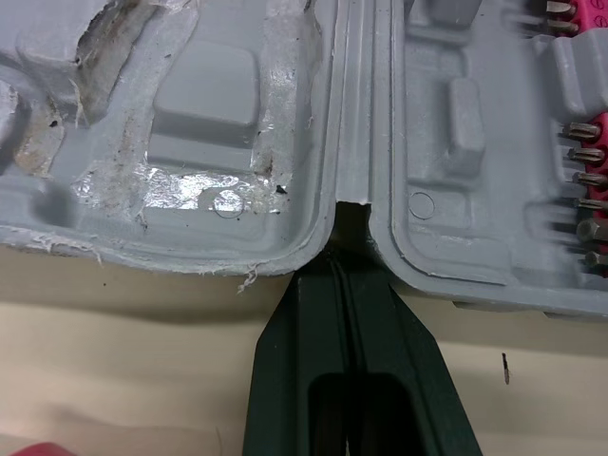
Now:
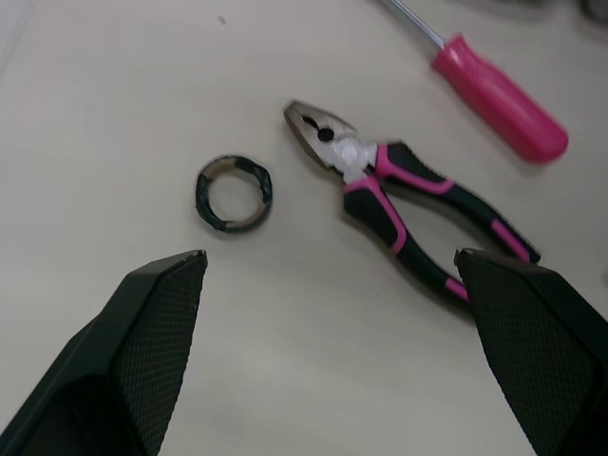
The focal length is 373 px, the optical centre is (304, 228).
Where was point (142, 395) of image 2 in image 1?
on the gripper
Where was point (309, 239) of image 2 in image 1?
out of view
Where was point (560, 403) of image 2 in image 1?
on the gripper
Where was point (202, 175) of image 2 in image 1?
out of view
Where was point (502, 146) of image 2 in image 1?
out of view
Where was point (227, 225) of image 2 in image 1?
out of view
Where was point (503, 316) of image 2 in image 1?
on the gripper
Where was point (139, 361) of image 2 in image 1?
on the gripper
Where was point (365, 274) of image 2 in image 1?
out of view
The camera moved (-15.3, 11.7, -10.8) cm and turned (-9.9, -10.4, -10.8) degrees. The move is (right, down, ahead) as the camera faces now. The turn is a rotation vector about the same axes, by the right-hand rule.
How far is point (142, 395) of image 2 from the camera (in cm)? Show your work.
In image 1: it moves with the camera, so can't triangulate
Estimated depth ≈ 6.3 cm
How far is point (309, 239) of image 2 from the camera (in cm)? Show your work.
In image 1: out of view, so can't triangulate
Estimated depth ≈ 20.1 cm
